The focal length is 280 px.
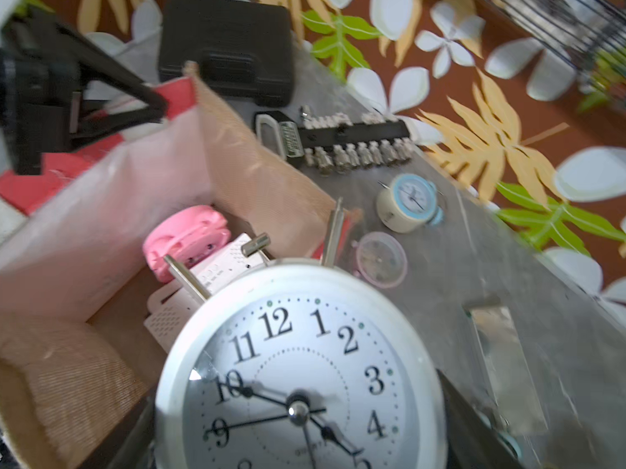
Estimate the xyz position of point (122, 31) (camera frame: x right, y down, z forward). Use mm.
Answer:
(-386, -382, 521)

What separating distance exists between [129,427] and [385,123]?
1.925 ft

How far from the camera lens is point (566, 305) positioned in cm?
55.4

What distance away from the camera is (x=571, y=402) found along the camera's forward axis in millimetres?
492

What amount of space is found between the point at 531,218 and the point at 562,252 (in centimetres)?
8.1

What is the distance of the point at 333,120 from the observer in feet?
1.76

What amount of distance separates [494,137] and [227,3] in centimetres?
52.8

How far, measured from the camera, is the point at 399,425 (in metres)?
0.08

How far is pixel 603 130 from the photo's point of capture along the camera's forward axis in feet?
1.41

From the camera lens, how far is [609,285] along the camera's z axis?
1.843 feet

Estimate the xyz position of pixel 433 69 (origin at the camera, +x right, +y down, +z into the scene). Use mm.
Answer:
(202, -264, 507)

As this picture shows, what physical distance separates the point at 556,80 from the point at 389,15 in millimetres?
262

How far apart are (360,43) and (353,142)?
0.19 meters

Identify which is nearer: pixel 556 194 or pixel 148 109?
pixel 148 109

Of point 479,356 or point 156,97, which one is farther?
point 479,356

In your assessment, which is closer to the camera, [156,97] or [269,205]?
[156,97]

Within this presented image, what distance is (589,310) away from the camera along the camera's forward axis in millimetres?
564

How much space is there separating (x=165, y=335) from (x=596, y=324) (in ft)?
2.34

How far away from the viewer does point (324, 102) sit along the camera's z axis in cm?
56.5

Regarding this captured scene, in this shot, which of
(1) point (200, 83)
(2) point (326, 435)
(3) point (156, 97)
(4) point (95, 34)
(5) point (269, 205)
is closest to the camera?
(2) point (326, 435)

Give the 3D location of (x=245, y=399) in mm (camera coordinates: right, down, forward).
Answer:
(-20, 45, 81)

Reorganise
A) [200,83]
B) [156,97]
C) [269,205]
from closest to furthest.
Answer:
[156,97]
[200,83]
[269,205]

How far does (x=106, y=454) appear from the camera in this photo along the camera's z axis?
0.06 m
